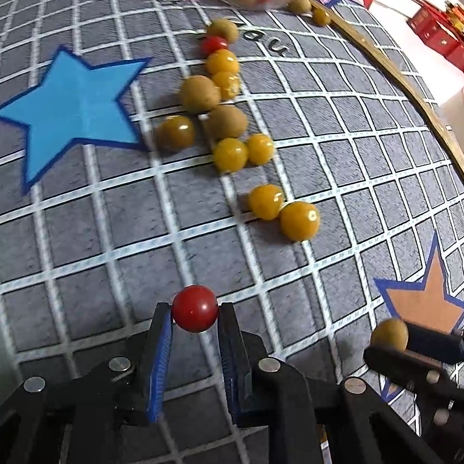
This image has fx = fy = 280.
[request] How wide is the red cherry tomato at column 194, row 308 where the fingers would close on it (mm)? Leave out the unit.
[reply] 19
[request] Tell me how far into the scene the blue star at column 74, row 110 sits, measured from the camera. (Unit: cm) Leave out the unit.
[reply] 16.6
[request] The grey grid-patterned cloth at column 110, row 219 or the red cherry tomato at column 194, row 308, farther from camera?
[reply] grey grid-patterned cloth
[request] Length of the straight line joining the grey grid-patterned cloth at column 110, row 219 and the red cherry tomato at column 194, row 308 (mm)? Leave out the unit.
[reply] 76
